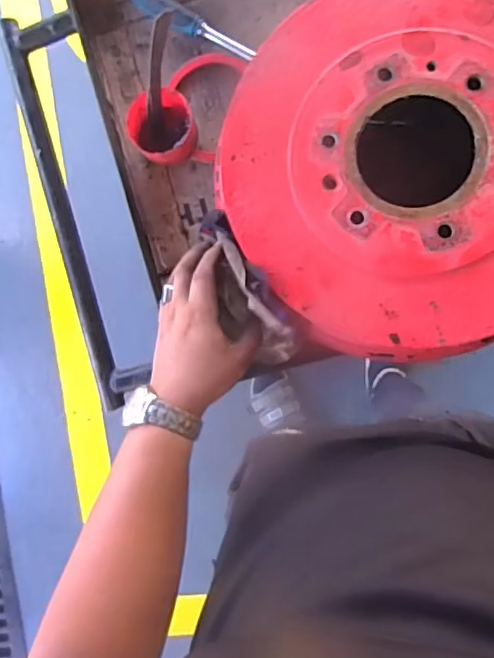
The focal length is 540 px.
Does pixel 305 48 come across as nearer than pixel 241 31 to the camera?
Yes

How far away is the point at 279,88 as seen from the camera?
0.464 meters

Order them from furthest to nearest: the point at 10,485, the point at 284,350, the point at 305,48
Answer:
the point at 10,485, the point at 284,350, the point at 305,48

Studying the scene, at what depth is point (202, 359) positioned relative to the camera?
0.468 metres

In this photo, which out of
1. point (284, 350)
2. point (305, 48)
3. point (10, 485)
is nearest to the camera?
point (305, 48)

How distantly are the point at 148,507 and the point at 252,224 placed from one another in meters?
0.256

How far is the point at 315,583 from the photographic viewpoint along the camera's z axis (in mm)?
316

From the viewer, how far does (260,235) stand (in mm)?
466

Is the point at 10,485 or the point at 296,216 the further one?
the point at 10,485

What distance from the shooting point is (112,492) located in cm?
43.7

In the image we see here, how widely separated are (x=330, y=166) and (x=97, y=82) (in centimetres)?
27.2

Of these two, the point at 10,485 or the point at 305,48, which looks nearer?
the point at 305,48

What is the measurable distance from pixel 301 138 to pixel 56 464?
1.425 metres

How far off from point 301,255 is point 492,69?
0.683 feet

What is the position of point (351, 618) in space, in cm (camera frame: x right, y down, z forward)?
(5.1, 14.6, 28.0)

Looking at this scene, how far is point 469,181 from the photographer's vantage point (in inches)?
17.67

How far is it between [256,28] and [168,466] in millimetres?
454

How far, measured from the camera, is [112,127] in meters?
0.555

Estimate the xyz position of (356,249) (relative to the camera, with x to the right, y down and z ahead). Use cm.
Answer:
(8.7, -6.6, 45.3)

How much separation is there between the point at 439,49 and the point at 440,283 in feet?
0.626

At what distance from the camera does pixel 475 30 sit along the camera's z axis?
45.2 centimetres

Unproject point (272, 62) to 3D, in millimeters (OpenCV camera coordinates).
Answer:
(19, -231, 467)

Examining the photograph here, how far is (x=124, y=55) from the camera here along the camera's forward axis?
22.24 inches
